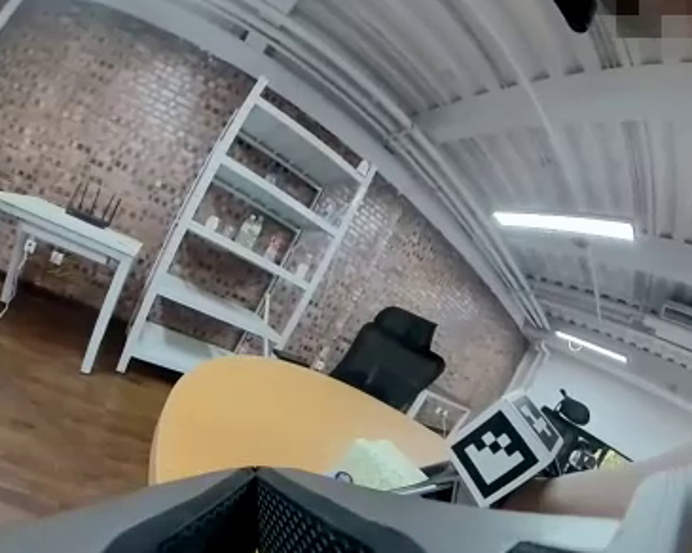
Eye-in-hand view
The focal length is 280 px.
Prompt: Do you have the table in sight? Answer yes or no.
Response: Yes

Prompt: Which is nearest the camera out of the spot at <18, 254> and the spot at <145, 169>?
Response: The spot at <18, 254>

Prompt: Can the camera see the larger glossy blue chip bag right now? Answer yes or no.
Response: No

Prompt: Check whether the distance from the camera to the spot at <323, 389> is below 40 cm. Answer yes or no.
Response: No

